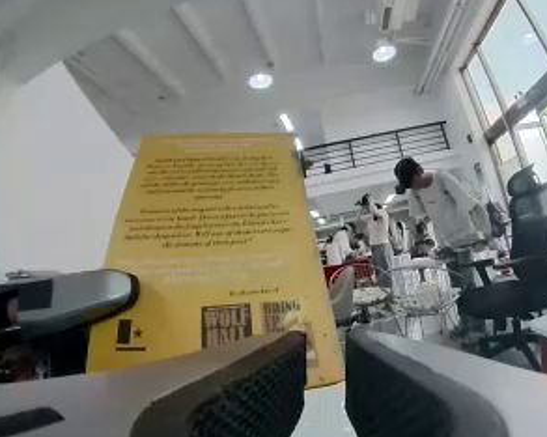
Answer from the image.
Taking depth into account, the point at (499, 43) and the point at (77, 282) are 6.8 meters apart.
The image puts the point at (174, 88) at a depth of 6.8 meters.
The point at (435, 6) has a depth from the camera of 4.3 meters.
